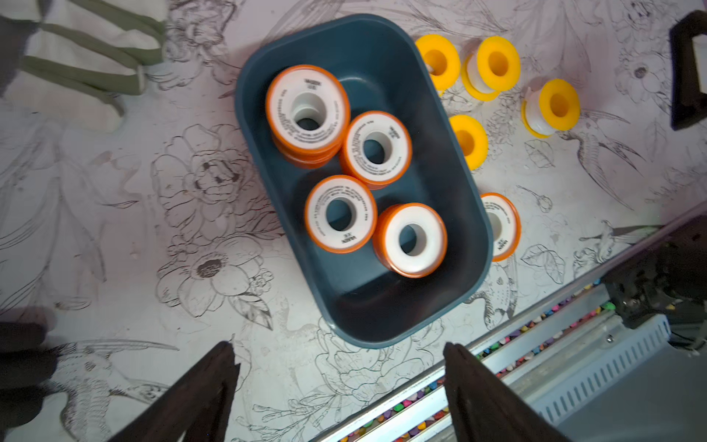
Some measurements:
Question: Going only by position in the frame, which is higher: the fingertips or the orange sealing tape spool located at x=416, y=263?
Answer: the orange sealing tape spool located at x=416, y=263

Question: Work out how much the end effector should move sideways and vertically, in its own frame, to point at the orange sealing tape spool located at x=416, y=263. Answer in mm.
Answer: 73 mm right, 62 mm down

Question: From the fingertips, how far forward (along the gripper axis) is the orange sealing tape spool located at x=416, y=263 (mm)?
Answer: 139 mm

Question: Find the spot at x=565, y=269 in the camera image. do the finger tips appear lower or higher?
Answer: lower

